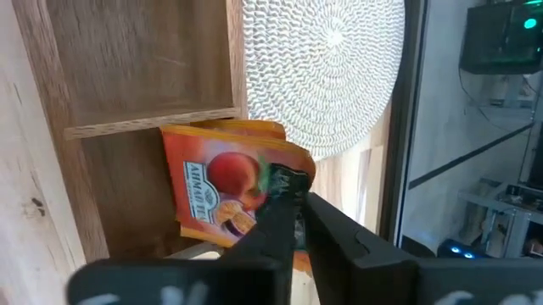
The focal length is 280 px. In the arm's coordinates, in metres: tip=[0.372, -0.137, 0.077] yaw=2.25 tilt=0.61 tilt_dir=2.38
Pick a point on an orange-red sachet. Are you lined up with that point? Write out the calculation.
Orange-red sachet: at (226, 188)
Going straight down, the gripper lands at: (212, 152)
Offset right in the picture ≈ -0.018 m, ignoring height (the point only appears right of the landing spot because of the viewpoint)
Offset up in the picture ≈ -0.001 m
Picture right, in the arm's axes = (cos(yaw), sin(yaw)) = (cos(2.25), sin(2.25)) = (-0.628, 0.778)
Picture up, in the arm's axes = (-sin(yaw), cos(yaw)) = (-0.778, -0.628)
Move = offset right × picture right + offset up × picture up = -0.018 × (-0.628, 0.778) + (-0.001) × (-0.778, -0.628) = (0.012, -0.013) m
New position = tip + move = (0.372, -0.137) + (0.012, -0.013) = (0.384, -0.150) m
Length of the move = √(0.012² + (-0.013)²) = 0.018 m
Lined up (within 0.02 m)? 0.018 < 0.02, so yes
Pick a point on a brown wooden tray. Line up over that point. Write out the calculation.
Brown wooden tray: at (127, 76)
Going straight down, the gripper lands at: (212, 152)
Offset right in the picture ≈ -0.043 m
Offset up in the picture ≈ 0.047 m
Picture right, in the arm's axes = (cos(yaw), sin(yaw)) = (cos(2.25), sin(2.25)) = (-0.628, 0.778)
Picture up, in the arm's axes = (-sin(yaw), cos(yaw)) = (-0.778, -0.628)
Move = offset right × picture right + offset up × picture up = -0.043 × (-0.628, 0.778) + 0.047 × (-0.778, -0.628) = (-0.010, -0.063) m
New position = tip + move = (0.372, -0.137) + (-0.010, -0.063) = (0.362, -0.200) m
Length of the move = √((-0.010)² + (-0.063)²) = 0.064 m
Already lined up (within 0.02 m)? 0.064 ≥ 0.02, so no
